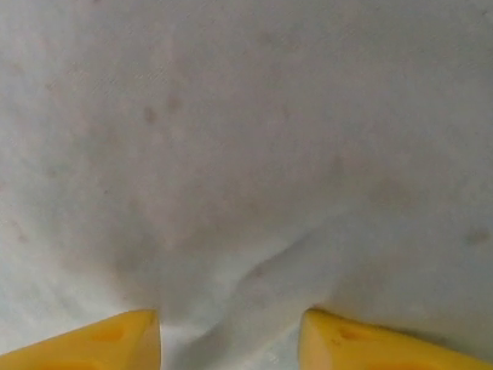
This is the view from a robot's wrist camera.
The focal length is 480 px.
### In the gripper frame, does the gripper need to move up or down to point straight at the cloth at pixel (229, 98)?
up

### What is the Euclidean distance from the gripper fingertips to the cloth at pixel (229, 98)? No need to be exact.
approx. 5 cm

